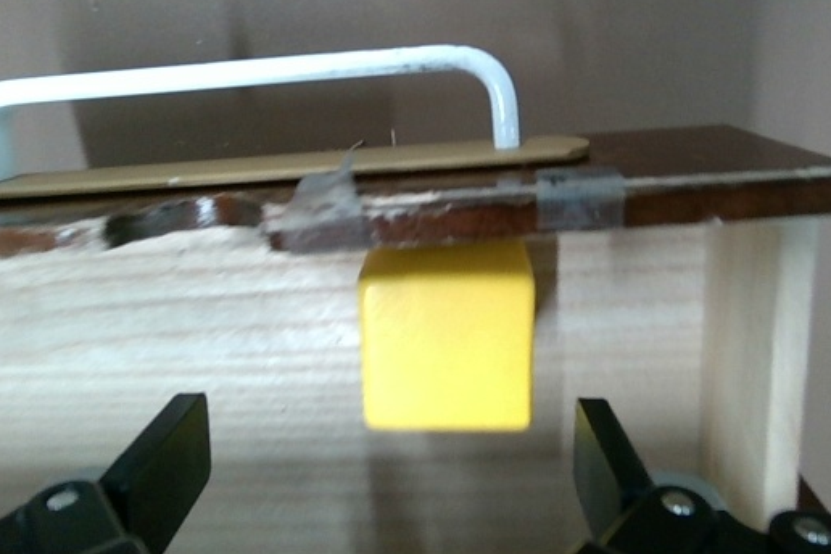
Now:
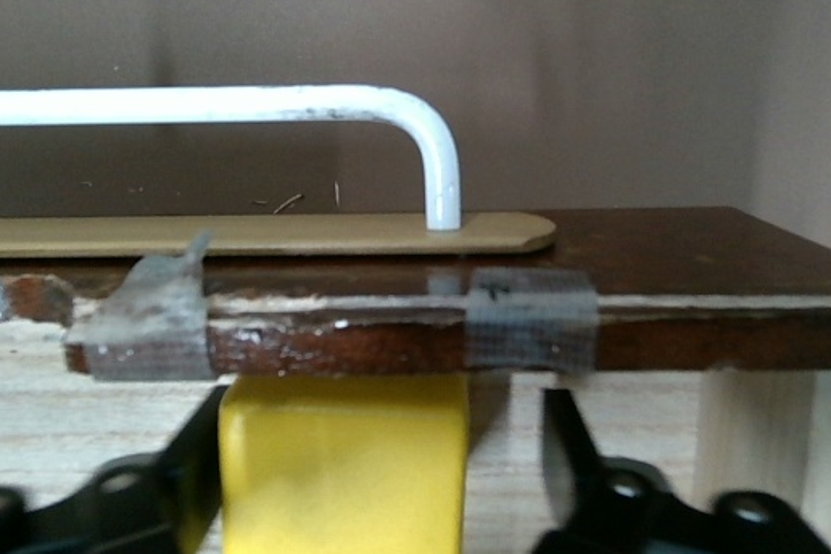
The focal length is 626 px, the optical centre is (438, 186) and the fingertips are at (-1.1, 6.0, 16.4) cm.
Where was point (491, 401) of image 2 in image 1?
[544, 285]
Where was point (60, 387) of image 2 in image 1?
[209, 293]
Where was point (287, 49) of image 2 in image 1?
[344, 15]
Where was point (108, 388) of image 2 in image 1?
[247, 291]
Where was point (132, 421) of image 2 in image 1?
[266, 316]
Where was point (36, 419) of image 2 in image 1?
[193, 318]
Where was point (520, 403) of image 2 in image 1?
[565, 286]
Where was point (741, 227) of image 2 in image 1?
[726, 136]
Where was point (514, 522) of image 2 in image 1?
[564, 378]
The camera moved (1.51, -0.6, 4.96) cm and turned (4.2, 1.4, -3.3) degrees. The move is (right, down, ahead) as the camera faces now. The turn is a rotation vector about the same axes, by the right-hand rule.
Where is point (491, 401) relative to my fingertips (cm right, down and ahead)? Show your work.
Same point in image 1: (544, 285)
Lens distortion: small
Corrected for the turn = (544, 285) rotated by (-4.2, -1.4, 3.3) degrees = (523, 338)
Disparity in y = 338 - 401 = -63 px
Pixels from centre = 338 - 186 = 152 px
Depth = (focal length · move down - pixels from centre · move ahead) / disparity = (626 · (-0.6) - 152 · 4.96) / (-63) = (-375.6 - 753.92) / (-63) = -1129.52 / (-63) = 17.9 cm
Right of the camera = (x - centre x) · depth / focal length = (491 - 438) · 17.9 / 626 = 1.5 cm
Down from the camera = (y - centre y) · depth / focal length = (401 - 186) · 17.9 / 626 = 6.1 cm
Offset = (right, down, depth) - fingertips = (1.5, 6.1, 17.9) - (-1.1, 6.0, 16.4) = (2.6, 0.1, 1.5) cm
Would closing now pinch that exact spot? maybe
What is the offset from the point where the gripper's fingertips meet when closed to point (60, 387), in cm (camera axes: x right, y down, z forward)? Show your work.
Same point in image 1: (209, 293)
Lens distortion: small
Corrected for the turn = (209, 293) rotated by (-4.2, -1.4, 3.3) degrees = (181, 328)
Disparity in x = 181 - 60 = 121 px
Pixels from centre = 181 - 438 = -257 px
Depth = (focal length · move right - pixels from centre · move ahead) / disparity = (626 · 1.51 - (-257) · 4.96) / 121 = (945.26 - (-1274.72)) / 121 = 2219.98 / 121 = 18.3 cm
Right of the camera ≈ -11.2 cm
Down from the camera ≈ 6.0 cm
Offset = (right, down, depth) - fingertips = (-11.2, 6.0, 18.3) - (-1.1, 6.0, 16.4) = (-10.1, 0.0, 1.9) cm
Would closing now pinch that exact spot? no
